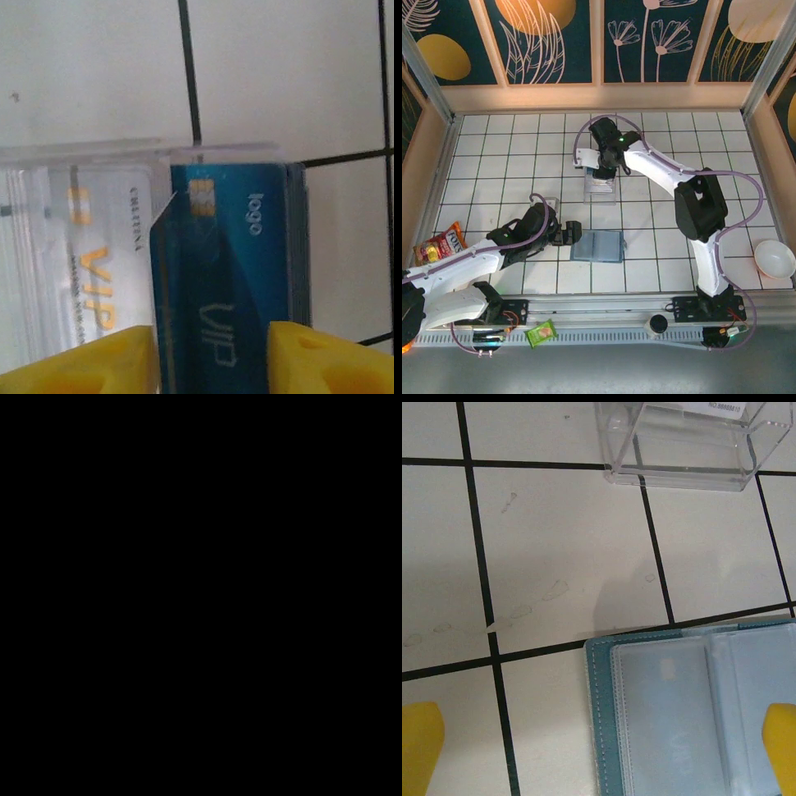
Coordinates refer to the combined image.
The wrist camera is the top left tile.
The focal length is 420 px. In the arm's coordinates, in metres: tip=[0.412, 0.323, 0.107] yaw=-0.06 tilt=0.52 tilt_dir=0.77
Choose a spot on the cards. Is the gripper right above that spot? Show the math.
Cards: pixel (224, 250)
Where the gripper would land: (170, 300)
Gap right in the picture ~ 0.015 m
Gap up in the picture ~ 0.015 m
Picture right, in the arm's axes = (cos(yaw), sin(yaw)) = (cos(-0.06), sin(-0.06)) = (0.998, -0.060)
Picture up, in the arm's axes = (-sin(yaw), cos(yaw)) = (0.060, 0.998)
Move = gap right * picture right + gap up * picture up = 0.015 * (0.998, -0.060) + 0.015 * (0.060, 0.998) = (0.016, 0.014) m
Target = tip + move = (0.412, 0.323) + (0.016, 0.014) = (0.428, 0.337) m
Distance to move = sqrt(0.016**2 + 0.014**2) = 0.021 m
Lined up (within 0.02 m)? 0.021 >= 0.02, so no
